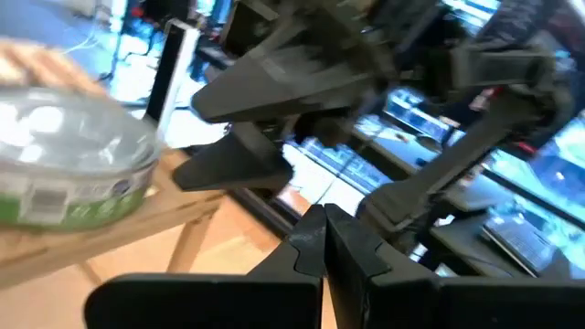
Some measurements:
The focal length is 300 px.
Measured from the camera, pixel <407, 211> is thirty-nine centimetres away.
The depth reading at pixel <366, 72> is fourteen centimetres.
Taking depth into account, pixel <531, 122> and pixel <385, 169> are twenty-six centimetres apart.
